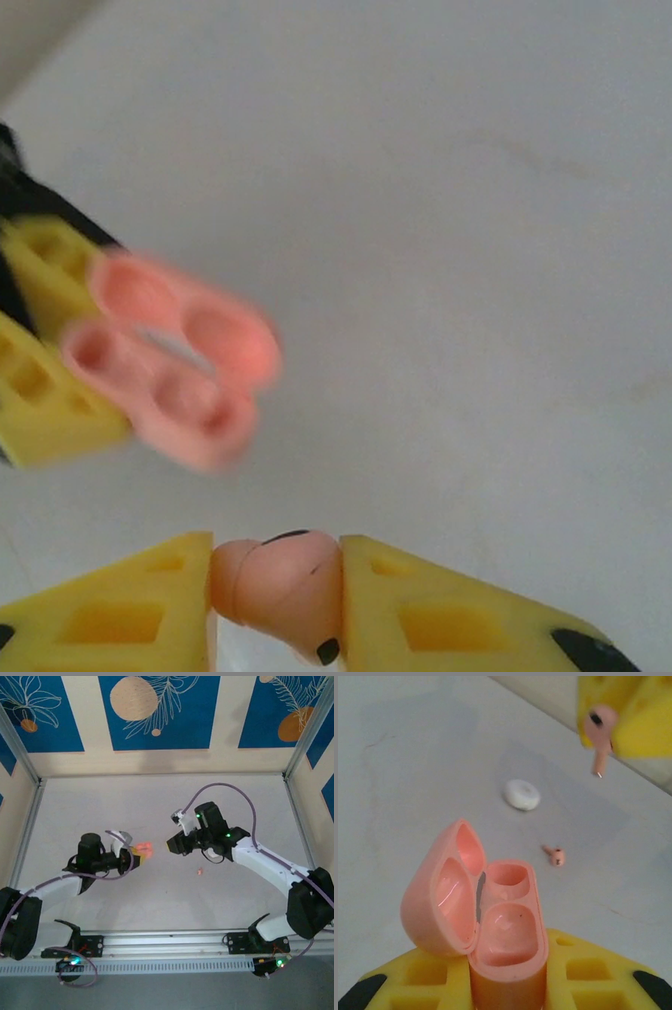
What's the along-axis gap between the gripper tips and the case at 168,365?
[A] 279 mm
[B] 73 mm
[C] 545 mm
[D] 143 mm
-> B
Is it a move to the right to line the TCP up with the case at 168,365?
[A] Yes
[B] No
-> B
